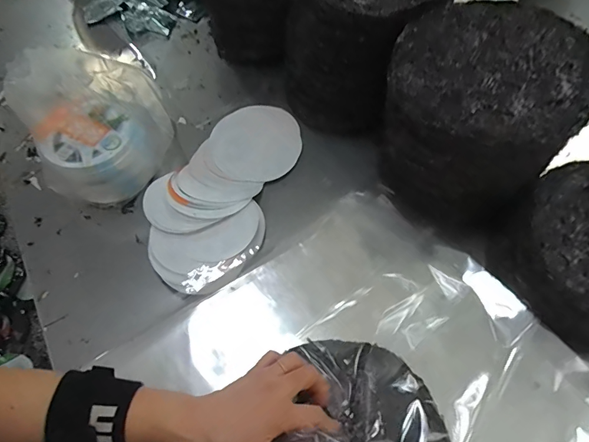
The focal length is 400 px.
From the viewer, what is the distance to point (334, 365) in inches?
18.05

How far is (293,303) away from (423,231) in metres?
0.209

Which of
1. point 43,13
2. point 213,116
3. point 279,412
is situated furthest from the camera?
point 43,13

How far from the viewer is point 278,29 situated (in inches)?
26.37

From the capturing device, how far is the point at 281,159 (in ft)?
2.060

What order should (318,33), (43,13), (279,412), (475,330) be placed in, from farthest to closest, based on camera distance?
(43,13) → (318,33) → (475,330) → (279,412)

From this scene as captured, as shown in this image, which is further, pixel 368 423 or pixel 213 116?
pixel 213 116

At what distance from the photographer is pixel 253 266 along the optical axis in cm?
52.5

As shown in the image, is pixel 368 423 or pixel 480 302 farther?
pixel 480 302

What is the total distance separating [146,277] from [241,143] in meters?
0.258

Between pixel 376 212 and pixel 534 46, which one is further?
pixel 376 212

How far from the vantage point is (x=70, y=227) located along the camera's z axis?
1.905 ft

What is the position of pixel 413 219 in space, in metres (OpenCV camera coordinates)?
(0.166, -0.002, 0.582)

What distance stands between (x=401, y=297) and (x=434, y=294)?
3.8cm

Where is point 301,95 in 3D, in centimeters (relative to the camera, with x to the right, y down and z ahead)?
(1.0, -20.8, 67.1)

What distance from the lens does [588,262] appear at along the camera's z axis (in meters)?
0.462

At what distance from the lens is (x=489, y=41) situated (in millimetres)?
480

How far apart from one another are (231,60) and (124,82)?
21.2cm

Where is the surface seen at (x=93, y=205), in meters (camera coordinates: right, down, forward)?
(-0.306, -0.023, 0.591)

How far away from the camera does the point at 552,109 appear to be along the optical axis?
426 mm

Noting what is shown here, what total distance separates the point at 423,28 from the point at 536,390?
0.432m

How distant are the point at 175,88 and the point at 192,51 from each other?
9.8 cm

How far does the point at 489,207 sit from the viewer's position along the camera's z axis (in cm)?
53.4
